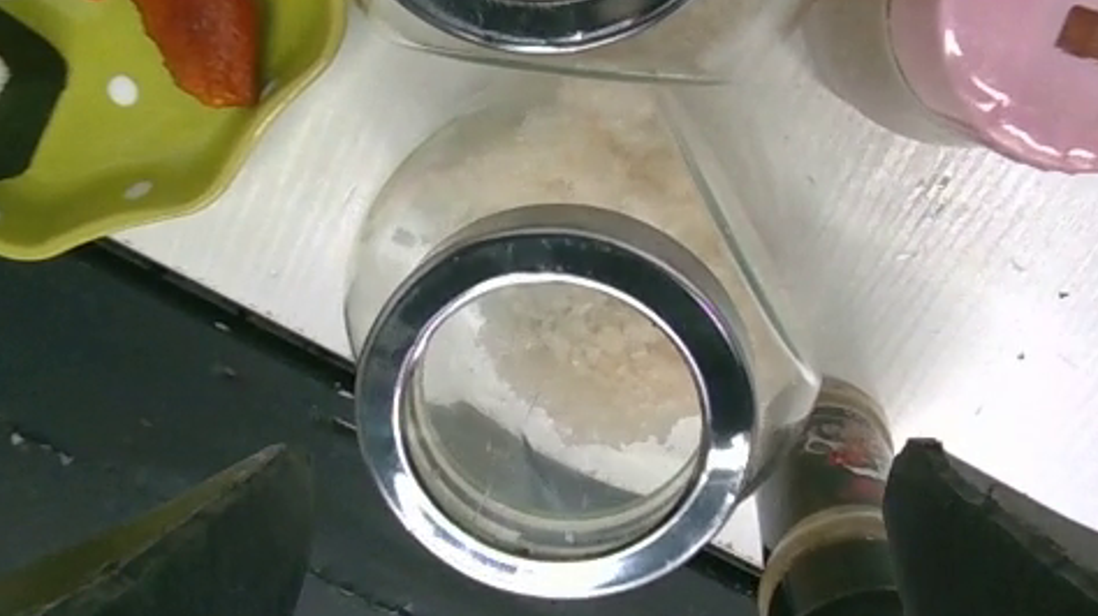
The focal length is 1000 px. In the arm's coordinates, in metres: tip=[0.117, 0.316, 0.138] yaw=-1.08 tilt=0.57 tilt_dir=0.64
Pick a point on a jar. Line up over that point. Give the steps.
Jar: pixel (582, 376)
Where the gripper would land: (614, 404)
Offset right in the picture ≈ -0.006 m
Offset up in the picture ≈ 0.006 m
Picture right, in the arm's axes = (cos(yaw), sin(yaw)) = (cos(-1.08), sin(-1.08)) = (0.471, -0.882)
Picture up, in the arm's axes = (-sin(yaw), cos(yaw)) = (0.882, 0.471)
Move = offset right × picture right + offset up × picture up = -0.006 × (0.471, -0.882) + 0.006 × (0.882, 0.471) = (0.002, 0.008) m
New position = tip + move = (0.117, 0.316) + (0.002, 0.008) = (0.119, 0.324) m
Length of the move = √(0.002² + 0.008²) = 0.008 m
Lined up before the move (within 0.02 m)? 0.008 < 0.02, so yes
